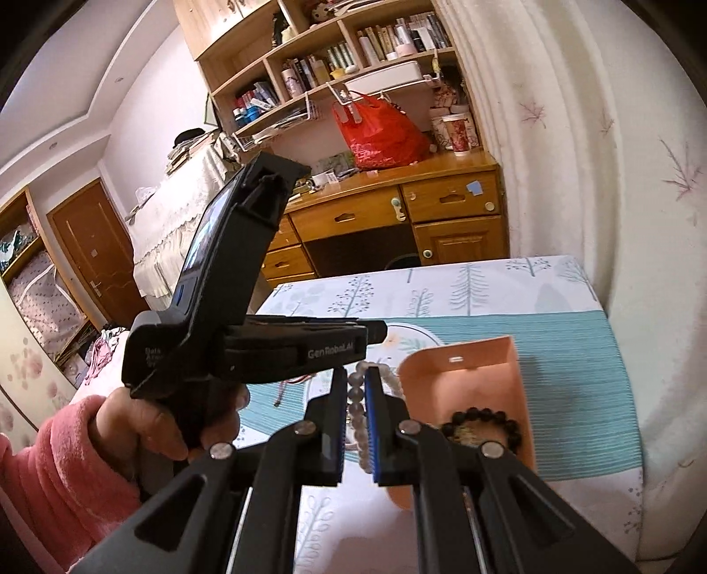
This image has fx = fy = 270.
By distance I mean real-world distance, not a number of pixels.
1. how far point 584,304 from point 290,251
The 3D distance between point 584,304 and point 290,251 comes to 114.5 cm.
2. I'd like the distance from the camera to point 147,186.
The distance from the camera to point 147,186 is 161.6 cm.
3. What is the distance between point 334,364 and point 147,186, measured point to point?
The segment joining point 334,364 and point 147,186 has a length of 251.0 cm.
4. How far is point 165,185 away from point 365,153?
As the crow flies, point 165,185 to point 365,153 is 139.6 cm.
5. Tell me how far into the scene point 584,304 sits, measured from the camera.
The distance between the lens and point 584,304 is 28.7 cm.
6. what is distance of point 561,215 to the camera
Point 561,215 appears at a camera distance of 41.6 cm.
